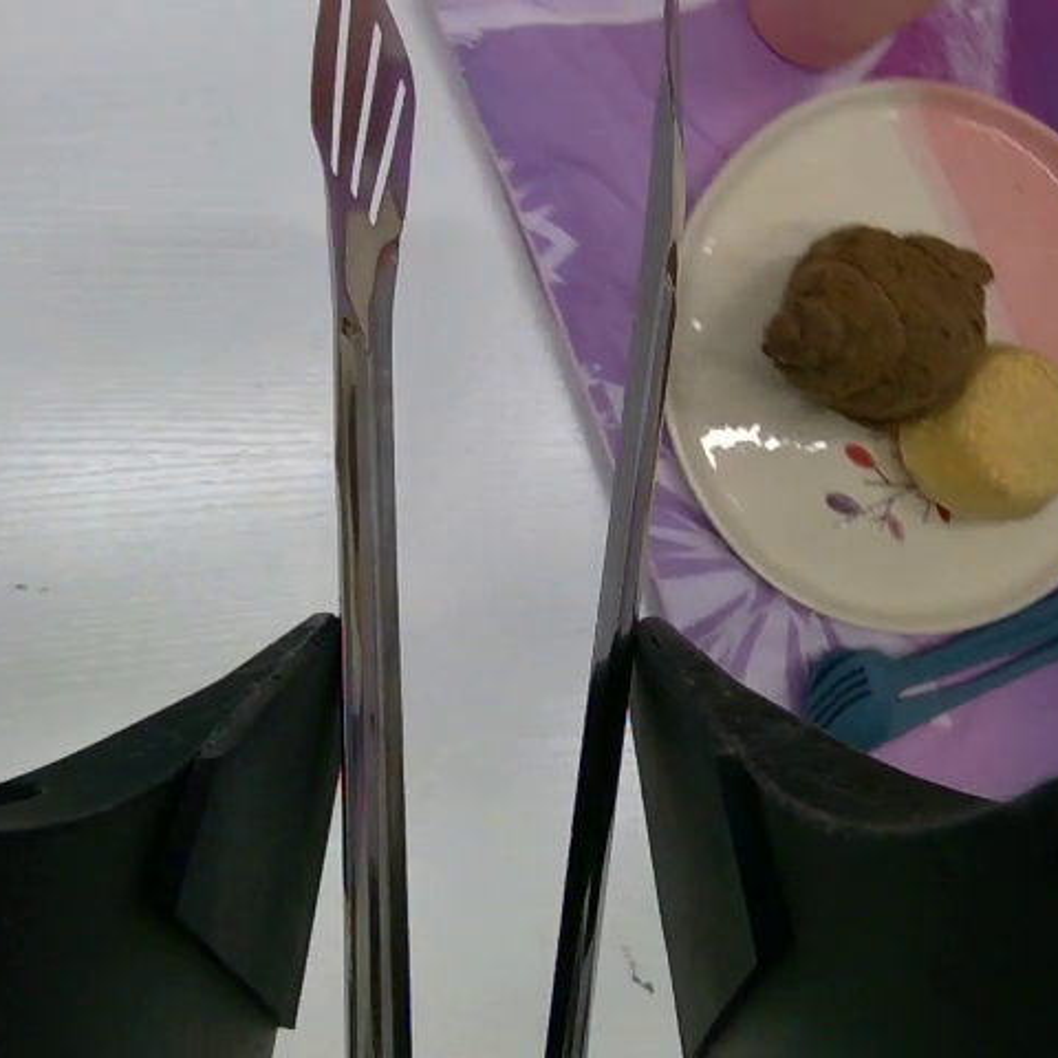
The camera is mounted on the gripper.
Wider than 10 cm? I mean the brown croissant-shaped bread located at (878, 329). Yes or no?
no
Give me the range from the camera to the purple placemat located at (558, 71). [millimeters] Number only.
310
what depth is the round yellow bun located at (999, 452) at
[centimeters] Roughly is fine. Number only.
30
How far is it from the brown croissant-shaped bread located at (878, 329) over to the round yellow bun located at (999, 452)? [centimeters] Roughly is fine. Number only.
7
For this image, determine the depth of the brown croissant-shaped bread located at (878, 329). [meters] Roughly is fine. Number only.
0.27
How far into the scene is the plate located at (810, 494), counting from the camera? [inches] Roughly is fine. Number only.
13
